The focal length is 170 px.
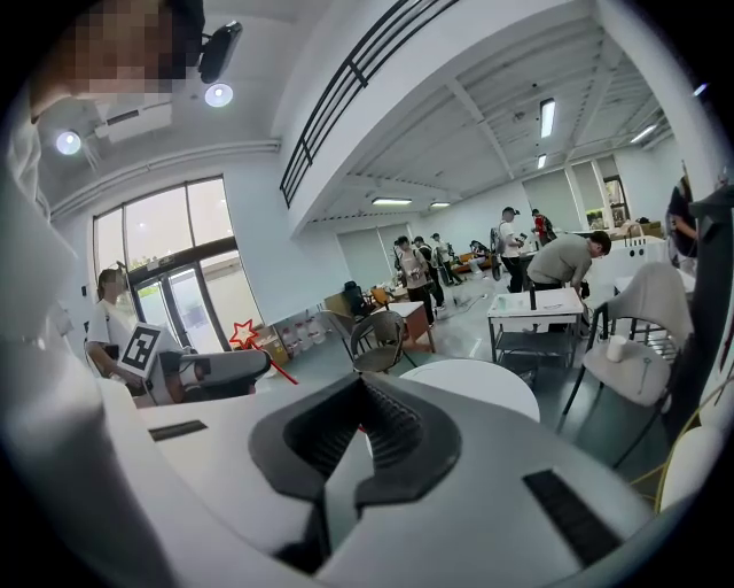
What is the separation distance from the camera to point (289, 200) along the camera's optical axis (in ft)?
11.844

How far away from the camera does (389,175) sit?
2917mm

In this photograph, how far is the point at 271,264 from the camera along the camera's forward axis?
359.7 cm

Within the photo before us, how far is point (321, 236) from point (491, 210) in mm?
5246

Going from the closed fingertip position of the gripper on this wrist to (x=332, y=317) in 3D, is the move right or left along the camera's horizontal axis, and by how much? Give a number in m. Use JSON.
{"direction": "left", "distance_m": 0.348}

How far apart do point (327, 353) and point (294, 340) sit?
2.641 feet

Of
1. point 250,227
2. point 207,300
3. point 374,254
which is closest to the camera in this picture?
point 207,300

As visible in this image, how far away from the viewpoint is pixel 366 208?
4.366 metres

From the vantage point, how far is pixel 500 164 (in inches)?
118.91

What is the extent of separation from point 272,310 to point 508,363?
4.035 metres

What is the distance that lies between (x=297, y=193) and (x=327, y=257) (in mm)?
1772

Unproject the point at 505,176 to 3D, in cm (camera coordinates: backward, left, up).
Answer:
(-375.2, -415.2, 333.3)

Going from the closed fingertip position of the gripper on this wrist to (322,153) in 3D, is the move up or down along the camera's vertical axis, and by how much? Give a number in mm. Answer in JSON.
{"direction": "up", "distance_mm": 1955}

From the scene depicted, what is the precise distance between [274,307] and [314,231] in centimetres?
211.3

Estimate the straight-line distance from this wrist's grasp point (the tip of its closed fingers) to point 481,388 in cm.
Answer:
58.3

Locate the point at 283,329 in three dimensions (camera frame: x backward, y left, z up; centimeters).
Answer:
(-320.2, 160.2, -79.4)

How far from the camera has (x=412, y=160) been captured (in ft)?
8.297

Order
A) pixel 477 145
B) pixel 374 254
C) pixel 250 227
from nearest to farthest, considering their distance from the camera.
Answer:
pixel 477 145
pixel 250 227
pixel 374 254

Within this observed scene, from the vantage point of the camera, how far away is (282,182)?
3.510 meters

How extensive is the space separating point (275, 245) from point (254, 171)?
2072 mm

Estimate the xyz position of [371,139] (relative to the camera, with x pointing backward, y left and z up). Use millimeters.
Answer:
(-1486, -64, 1564)

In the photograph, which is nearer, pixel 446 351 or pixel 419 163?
pixel 446 351

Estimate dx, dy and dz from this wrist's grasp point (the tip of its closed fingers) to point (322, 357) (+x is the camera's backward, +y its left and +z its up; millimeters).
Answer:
(-2708, 714, -1128)

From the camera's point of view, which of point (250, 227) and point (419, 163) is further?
point (250, 227)

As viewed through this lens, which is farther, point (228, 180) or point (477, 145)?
point (228, 180)

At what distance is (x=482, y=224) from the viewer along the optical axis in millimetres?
4842

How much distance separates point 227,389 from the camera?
0.147 metres
